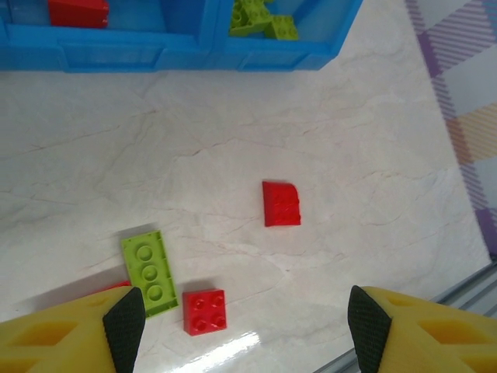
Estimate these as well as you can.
Which of these is closer to the viewer: the lime green flat brick located at (149, 271) or the red sloped brick located at (280, 203)?
Answer:
The lime green flat brick
Across, is the small red square brick located at (205, 311) bigger than 2 cm?
Answer:
Yes
the red sloped brick located at (280, 203), width
Answer:
Roughly 3.6 cm
Range to the small red square brick located at (205, 311)?
Answer:
Roughly 24.7 cm
Distance of the small red square brick located at (205, 311) relative to the lime green flat brick located at (149, 271)?
Answer:
Roughly 5.6 cm
